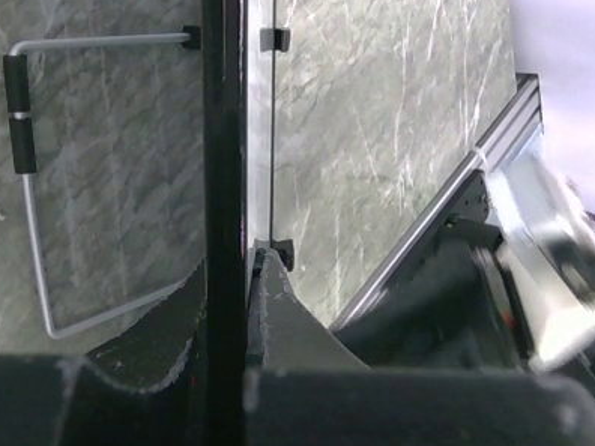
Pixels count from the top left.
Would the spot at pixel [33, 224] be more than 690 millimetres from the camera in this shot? Nope
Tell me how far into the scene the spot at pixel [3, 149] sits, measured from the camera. Close to 27.0 centimetres.
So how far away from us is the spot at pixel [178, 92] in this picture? 34.2 centimetres or so.
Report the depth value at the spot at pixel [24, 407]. Looks like 3.3 centimetres.
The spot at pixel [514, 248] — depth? It's roughly 24.0 centimetres from the lens.
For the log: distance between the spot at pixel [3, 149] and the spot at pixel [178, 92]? Looks like 10.8 centimetres.
